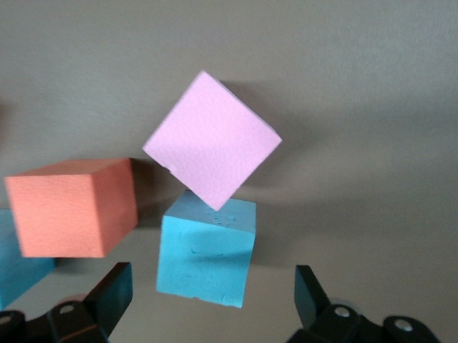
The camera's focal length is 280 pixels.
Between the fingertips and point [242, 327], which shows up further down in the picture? point [242, 327]
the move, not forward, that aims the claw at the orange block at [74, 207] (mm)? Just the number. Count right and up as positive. [-93, 39]
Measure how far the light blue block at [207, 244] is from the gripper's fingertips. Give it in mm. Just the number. 25
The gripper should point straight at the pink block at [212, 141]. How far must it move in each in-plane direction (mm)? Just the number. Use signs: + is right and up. [-1, 82]
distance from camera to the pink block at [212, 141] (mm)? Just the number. 162
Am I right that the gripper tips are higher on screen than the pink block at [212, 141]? no
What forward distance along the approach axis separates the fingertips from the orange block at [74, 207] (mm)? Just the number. 21
